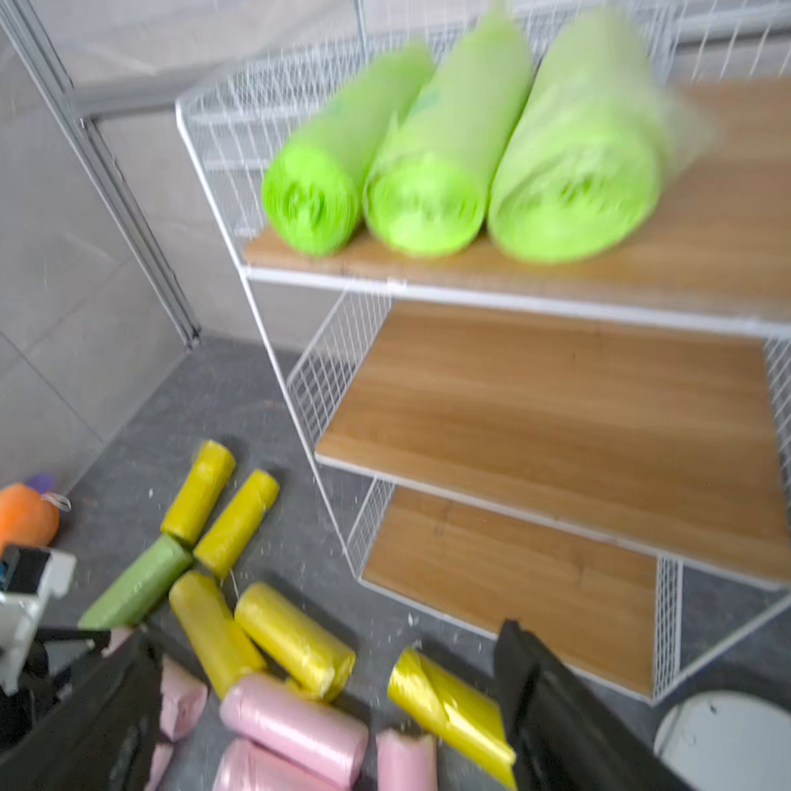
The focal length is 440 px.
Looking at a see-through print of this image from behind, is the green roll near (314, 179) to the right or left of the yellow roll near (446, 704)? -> Right
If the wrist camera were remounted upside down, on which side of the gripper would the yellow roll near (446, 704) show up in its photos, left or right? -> Left
